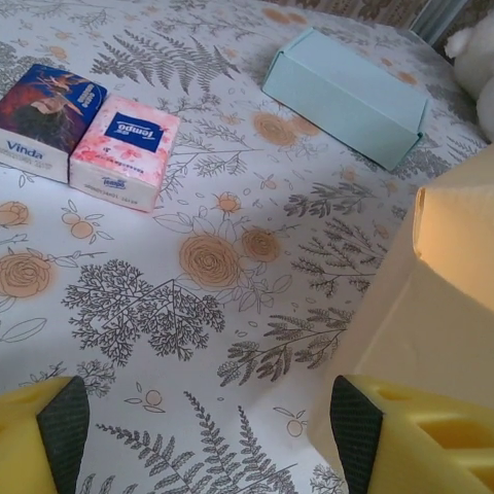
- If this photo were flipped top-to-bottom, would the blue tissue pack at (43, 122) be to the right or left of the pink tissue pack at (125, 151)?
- Left.
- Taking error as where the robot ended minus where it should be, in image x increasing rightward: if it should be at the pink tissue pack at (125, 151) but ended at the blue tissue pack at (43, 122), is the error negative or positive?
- Negative.
